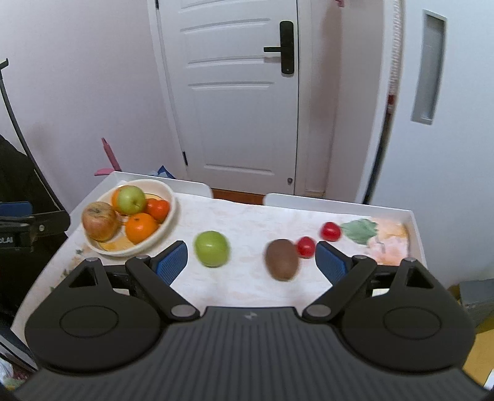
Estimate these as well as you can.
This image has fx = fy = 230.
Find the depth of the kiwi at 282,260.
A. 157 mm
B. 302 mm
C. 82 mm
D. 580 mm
B
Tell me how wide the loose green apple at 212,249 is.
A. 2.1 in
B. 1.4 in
A
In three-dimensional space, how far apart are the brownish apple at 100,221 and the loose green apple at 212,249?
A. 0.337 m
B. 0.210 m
B
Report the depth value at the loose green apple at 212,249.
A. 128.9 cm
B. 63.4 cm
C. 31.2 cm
C
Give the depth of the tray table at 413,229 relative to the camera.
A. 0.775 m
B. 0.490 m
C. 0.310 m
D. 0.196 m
C
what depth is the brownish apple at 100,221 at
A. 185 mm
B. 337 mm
B
